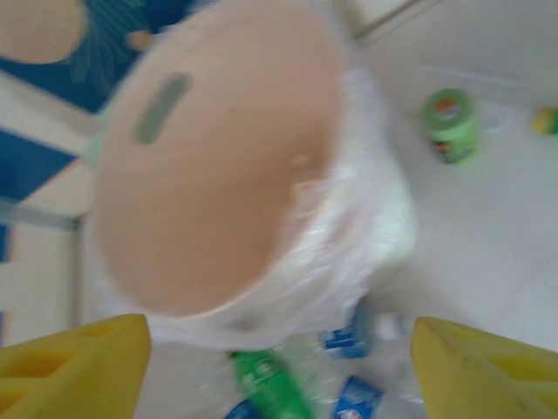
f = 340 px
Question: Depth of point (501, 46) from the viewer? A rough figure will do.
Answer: 441 millimetres

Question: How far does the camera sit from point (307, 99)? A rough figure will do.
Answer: 391 millimetres

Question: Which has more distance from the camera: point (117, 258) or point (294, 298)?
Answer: Point (117, 258)

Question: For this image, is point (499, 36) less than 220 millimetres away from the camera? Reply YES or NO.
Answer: NO

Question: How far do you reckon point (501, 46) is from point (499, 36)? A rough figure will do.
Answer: 18 millimetres

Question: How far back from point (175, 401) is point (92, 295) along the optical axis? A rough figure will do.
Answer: 203 millimetres

